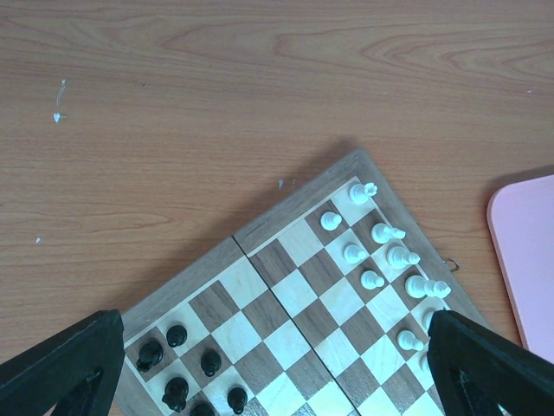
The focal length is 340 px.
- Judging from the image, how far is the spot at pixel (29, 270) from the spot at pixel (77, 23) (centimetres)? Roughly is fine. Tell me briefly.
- Roughly 22 centimeters.
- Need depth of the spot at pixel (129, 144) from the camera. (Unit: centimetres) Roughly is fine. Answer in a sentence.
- The depth is 30 centimeters.
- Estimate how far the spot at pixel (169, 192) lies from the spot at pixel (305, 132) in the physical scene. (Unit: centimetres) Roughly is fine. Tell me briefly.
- roughly 14 centimeters
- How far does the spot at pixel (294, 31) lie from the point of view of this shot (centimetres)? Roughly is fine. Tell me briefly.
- 34 centimeters, roughly.
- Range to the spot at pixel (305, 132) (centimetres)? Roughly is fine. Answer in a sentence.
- It's 33 centimeters away.
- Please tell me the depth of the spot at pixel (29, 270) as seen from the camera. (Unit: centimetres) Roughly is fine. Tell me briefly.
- 27 centimeters, roughly.
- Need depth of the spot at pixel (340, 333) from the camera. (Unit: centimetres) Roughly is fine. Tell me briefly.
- Somewhere near 28 centimeters.
